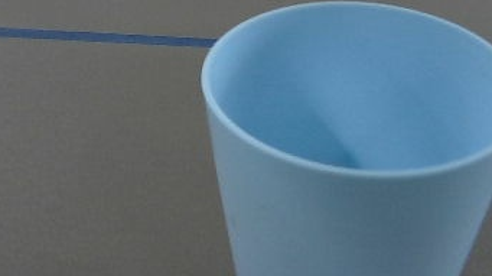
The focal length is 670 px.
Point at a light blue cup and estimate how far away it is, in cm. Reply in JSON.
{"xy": [367, 122], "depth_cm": 20.9}
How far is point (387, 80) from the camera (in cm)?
20.2
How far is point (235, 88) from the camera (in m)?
0.18
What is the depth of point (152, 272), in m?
0.22
